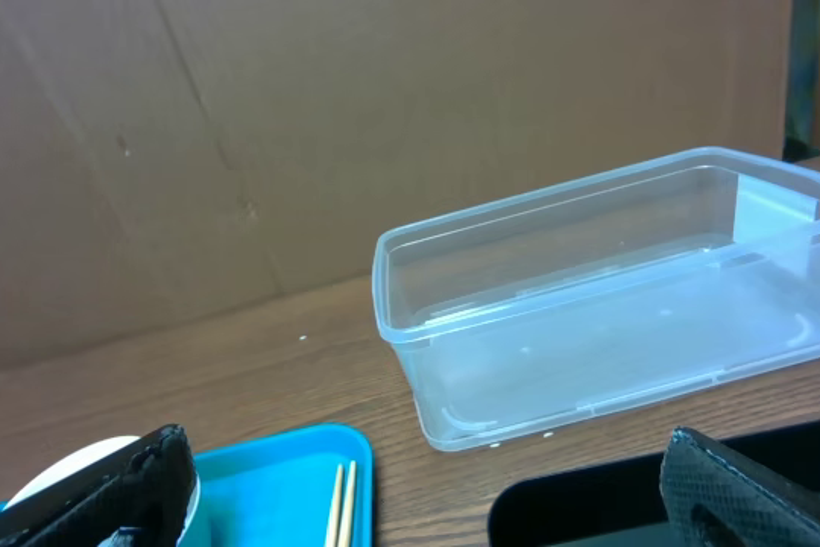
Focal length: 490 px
1. For the next grasp on the wooden chopstick located at (x=336, y=491), shift left or shift right?
left
2. Give the along-axis distance from the fingertip plane to the wooden chopstick located at (x=336, y=491). Give it in mm.
164 millimeters
